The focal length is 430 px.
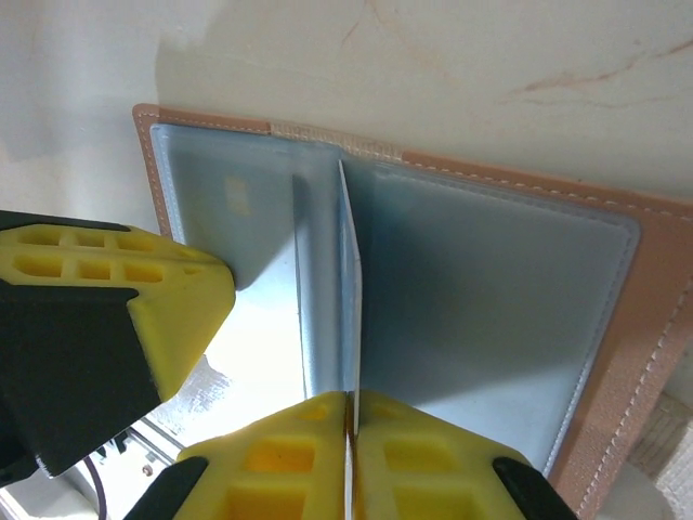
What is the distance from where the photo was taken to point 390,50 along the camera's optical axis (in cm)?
9.0

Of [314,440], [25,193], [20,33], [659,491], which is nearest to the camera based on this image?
[314,440]

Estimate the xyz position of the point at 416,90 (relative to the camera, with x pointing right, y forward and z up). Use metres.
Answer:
(0.015, 0.090, 0.036)

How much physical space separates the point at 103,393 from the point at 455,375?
0.092 m

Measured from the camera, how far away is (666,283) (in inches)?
3.04

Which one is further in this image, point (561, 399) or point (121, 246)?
point (121, 246)

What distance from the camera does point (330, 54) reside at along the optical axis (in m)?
0.098

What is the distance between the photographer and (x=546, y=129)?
3.11 inches

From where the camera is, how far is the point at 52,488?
1.786 feet

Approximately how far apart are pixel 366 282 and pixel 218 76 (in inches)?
2.85

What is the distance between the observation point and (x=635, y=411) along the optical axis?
0.299 ft

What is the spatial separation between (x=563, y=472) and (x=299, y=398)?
9.0 centimetres

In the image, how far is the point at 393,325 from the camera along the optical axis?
4.63 inches

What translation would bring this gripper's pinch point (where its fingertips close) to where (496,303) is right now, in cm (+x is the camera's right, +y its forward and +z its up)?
(3.4, 0.4, 2.3)

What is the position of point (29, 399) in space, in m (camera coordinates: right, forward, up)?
(-0.075, 0.100, -0.033)

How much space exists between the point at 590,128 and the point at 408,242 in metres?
0.045

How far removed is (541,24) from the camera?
73 mm

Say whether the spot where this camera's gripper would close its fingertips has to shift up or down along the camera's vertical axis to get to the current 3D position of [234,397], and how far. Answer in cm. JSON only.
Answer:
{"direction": "down", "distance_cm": 3.1}

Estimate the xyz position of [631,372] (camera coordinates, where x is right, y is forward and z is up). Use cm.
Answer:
(6.0, 8.8, -2.3)

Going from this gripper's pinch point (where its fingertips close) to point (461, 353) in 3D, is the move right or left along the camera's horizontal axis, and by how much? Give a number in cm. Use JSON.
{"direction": "right", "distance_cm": 2.9}

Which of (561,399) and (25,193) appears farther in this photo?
(25,193)

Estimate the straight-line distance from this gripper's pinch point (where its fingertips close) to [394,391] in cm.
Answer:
3.6

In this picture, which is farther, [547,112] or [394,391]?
[394,391]

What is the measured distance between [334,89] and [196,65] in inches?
1.96

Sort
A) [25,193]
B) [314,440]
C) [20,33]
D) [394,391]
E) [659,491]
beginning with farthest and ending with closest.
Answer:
[25,193]
[20,33]
[394,391]
[659,491]
[314,440]

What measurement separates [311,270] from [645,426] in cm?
8.8

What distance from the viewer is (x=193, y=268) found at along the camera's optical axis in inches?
5.18
